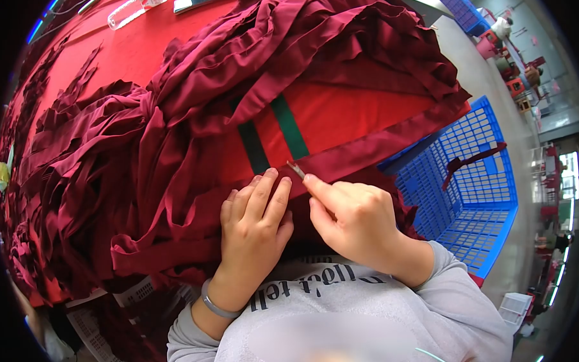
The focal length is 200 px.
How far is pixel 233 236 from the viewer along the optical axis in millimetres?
203

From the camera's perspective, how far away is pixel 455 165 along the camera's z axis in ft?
3.48

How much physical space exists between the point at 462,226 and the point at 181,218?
1.52 meters

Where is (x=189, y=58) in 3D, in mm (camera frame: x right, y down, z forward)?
(-127, -153, 188)

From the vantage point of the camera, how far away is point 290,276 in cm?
28.2

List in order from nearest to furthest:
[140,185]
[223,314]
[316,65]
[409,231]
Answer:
1. [140,185]
2. [223,314]
3. [316,65]
4. [409,231]

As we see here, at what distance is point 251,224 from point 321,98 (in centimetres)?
19.8

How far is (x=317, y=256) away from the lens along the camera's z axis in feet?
1.00

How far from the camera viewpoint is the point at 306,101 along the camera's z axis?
0.26 metres

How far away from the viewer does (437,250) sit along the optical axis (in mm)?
234

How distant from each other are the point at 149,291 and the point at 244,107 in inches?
30.77

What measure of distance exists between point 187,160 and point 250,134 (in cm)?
9.0

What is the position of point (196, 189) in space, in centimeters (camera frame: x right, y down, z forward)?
(-11.0, 1.0, 21.6)

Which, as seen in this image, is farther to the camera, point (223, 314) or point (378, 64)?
point (378, 64)

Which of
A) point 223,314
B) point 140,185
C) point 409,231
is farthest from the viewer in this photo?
point 409,231

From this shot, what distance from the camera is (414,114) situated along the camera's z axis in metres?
0.28

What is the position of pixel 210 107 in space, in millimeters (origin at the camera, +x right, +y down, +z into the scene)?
(-102, -94, 226)

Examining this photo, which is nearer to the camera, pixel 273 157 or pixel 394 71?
pixel 273 157

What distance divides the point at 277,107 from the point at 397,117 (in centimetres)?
19.3

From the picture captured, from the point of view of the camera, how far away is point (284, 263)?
299 millimetres

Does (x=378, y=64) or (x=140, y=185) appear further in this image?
(x=378, y=64)

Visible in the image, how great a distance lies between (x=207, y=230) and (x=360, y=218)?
18.0 cm

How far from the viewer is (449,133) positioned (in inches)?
38.75
